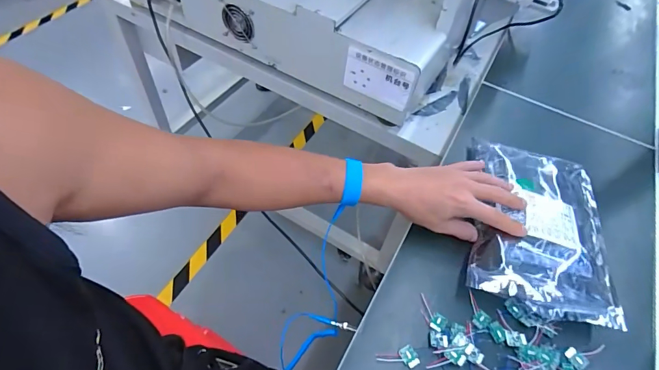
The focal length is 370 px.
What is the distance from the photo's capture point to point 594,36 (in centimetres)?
94.2

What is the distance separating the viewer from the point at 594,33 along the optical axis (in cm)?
95.3

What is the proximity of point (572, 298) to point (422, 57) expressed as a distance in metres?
0.39

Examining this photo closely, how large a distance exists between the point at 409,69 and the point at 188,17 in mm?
505

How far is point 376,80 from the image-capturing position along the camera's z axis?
636 millimetres

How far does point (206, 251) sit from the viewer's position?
1.24 meters

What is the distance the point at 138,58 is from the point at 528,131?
1045 mm

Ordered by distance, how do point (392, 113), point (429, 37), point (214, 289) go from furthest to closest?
point (214, 289)
point (392, 113)
point (429, 37)

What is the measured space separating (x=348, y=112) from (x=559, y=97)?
43.0 cm

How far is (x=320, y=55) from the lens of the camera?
0.67 meters

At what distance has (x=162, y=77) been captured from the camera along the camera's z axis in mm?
1138

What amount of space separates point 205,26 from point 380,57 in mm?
408

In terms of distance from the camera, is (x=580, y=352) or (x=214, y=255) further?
(x=214, y=255)

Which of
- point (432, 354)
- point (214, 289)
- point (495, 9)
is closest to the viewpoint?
point (432, 354)

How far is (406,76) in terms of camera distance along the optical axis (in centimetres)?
59.9

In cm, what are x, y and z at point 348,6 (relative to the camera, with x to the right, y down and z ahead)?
(3.2, -30.9, 64.8)

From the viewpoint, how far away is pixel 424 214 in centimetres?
44.2

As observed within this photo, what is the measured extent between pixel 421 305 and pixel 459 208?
119 mm

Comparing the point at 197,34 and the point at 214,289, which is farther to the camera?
the point at 214,289

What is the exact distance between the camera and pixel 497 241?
0.45 m

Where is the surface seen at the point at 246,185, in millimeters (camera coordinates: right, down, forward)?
(-89, 0, 403)

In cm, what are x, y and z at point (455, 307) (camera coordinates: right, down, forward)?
(14.3, 13.9, 42.6)

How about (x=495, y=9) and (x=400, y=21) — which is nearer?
(x=400, y=21)
